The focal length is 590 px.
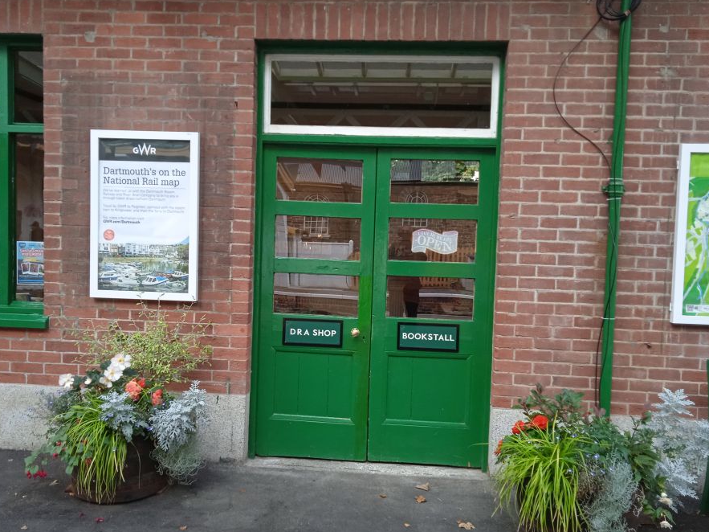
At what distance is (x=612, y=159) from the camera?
4185 mm

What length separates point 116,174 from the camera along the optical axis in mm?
4437

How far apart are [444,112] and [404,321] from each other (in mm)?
1661

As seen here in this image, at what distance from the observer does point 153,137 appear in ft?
14.4

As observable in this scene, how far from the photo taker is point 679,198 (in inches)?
163

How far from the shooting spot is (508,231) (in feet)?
14.1

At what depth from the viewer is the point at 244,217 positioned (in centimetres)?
442

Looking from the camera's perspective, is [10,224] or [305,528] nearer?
[305,528]

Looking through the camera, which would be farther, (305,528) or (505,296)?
(505,296)

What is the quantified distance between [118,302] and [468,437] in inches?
114

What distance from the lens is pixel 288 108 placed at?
4.64m

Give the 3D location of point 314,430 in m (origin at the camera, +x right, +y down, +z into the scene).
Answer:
(-0.32, 1.31, 4.67)

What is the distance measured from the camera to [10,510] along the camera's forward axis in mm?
3771

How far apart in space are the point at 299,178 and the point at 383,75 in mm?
1034

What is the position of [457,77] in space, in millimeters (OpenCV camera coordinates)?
(800, -1466, 4582)

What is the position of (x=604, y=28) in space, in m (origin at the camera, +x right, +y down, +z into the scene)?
(1.78, -1.69, 4.20)

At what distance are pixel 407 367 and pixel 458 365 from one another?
15.7 inches

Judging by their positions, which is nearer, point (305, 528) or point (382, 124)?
point (305, 528)

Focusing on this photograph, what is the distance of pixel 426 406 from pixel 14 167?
3.84m

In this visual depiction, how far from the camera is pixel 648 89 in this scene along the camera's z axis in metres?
4.19

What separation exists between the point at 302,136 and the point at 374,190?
70 cm
